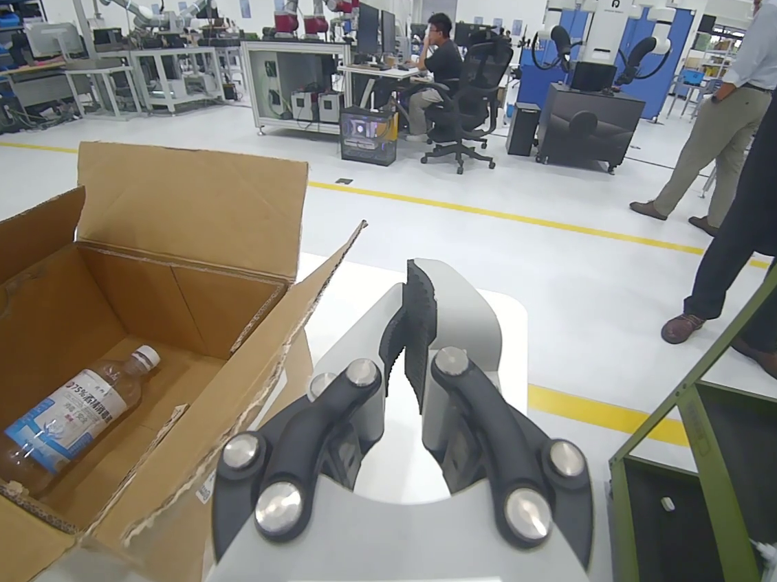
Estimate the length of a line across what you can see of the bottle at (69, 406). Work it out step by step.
Actual size ≈ 6.4 cm
Endpoints: (55, 390), (97, 436)
Size in pixels = sqrt((97 - 55)^2 + (436 - 390)^2) = 62 px
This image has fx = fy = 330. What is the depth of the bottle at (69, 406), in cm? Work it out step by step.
Depth = focal length * actual size / size in pixels = 330 * 6.4 / 62 = 34.1 cm
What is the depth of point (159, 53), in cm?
363.7
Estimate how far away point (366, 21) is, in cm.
253.9
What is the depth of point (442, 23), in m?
2.83
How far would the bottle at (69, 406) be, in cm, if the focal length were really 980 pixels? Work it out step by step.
Depth = focal length * actual size / size in pixels = 980 * 6.4 / 62 = 101.2 cm
